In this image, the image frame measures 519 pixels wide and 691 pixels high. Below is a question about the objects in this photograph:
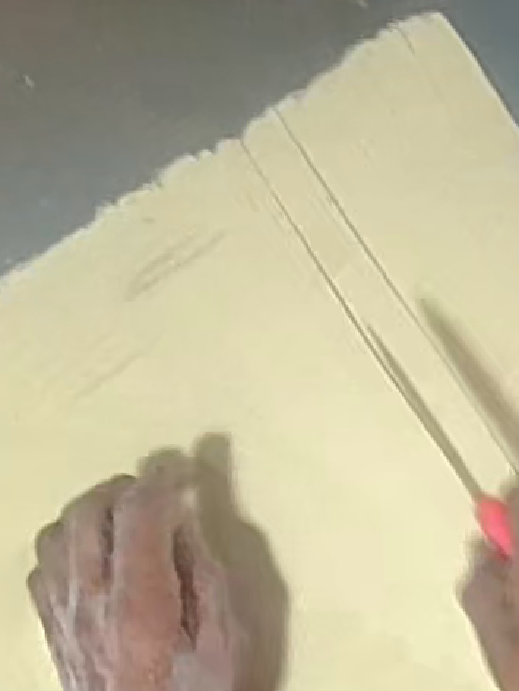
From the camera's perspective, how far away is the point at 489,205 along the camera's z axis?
1.654ft

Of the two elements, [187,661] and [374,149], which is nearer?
[187,661]

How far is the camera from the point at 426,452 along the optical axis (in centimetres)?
48.7

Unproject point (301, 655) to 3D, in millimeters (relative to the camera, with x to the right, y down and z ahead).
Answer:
(21, 155, 479)

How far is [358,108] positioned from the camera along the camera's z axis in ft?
1.712

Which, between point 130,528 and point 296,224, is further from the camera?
point 296,224

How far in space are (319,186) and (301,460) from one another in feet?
0.470

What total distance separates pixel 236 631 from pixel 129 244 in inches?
8.12

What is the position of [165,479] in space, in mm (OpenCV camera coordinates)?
(-41, 60, 434)

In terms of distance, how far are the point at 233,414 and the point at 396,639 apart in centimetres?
14.1

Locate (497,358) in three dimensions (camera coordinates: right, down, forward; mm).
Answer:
(120, 7, 487)

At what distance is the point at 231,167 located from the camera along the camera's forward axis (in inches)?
20.75

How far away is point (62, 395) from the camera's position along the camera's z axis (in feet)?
1.691

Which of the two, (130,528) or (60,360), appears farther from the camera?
(60,360)

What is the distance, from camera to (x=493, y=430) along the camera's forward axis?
18.90 inches

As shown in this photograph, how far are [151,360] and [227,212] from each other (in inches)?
3.41

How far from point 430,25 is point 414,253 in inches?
4.83

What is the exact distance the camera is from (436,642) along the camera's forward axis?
47.2 centimetres

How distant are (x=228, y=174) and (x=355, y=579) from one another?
0.220 meters

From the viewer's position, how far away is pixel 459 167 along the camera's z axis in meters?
0.510

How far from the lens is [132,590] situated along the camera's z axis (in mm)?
411
